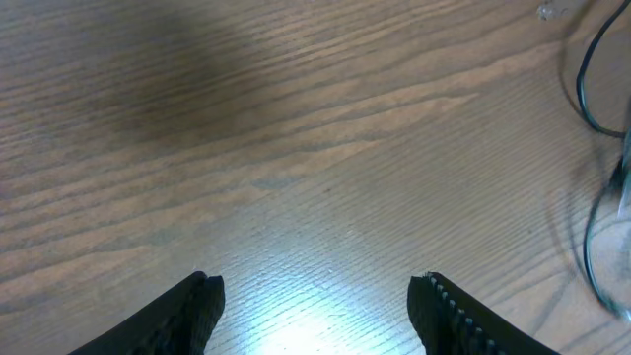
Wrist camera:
Where along the depth axis is the spot at pixel (194, 18), counting from the camera? Tell me briefly.

Maybe 9.2 inches.

how much deeper in the frame is the spot at pixel (474, 238) than the spot at pixel (152, 198)
Tell me briefly.

Just about 2.1 inches.

Relative to the camera, is the spot at pixel (29, 320) nearer than the spot at pixel (473, 92)?

Yep

Need depth of the spot at pixel (396, 36) from the camera. Answer in a sentence.

I'd say 10.6 inches.

Need depth of the spot at pixel (175, 308) from the camera. Answer in a sentence.

That's 2.9 inches.

Q: distance between the spot at pixel (194, 18) and the spot at pixel (29, 320)? Tell me briefly.

About 9.0 inches.

How far do you reckon the spot at pixel (152, 198) is from the spot at pixel (175, 308)? Tell me briefly.

Close to 6.6 inches.

